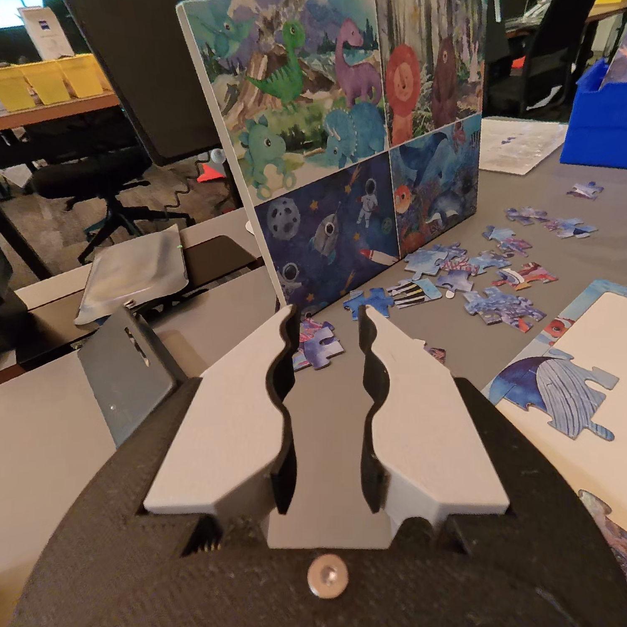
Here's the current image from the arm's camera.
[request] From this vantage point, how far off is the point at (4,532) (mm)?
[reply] about 206 mm
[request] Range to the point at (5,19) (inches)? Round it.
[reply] about 162 in
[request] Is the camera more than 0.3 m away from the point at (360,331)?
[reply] no
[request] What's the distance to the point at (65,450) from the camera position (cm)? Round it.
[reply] about 25 cm
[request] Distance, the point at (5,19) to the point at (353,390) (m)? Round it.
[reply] about 5.92 m
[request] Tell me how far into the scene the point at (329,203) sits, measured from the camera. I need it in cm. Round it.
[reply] about 30 cm
